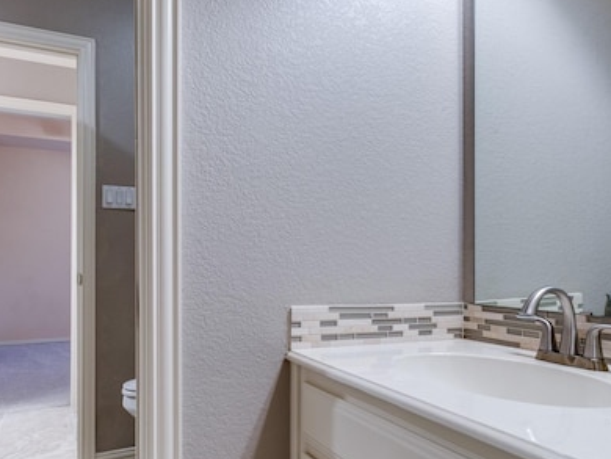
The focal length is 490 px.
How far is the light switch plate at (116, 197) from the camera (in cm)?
232.0
